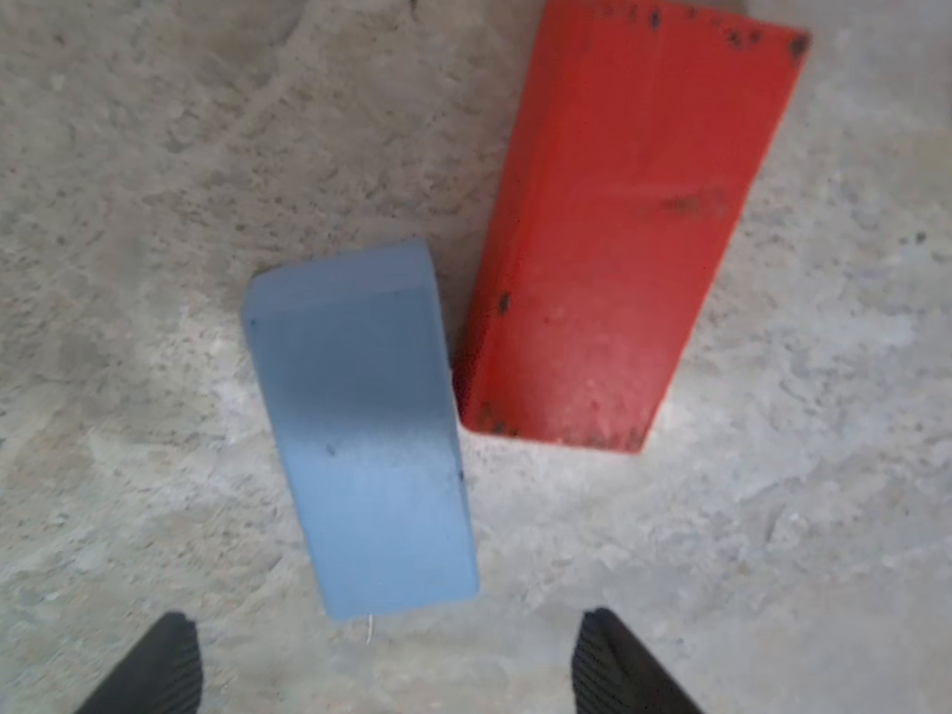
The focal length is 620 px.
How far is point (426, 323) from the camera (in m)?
0.087
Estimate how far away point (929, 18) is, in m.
0.085
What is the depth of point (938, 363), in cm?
10.8
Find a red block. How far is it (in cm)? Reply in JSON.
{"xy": [614, 217], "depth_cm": 8.1}
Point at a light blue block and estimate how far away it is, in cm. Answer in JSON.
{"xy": [363, 437], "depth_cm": 9.4}
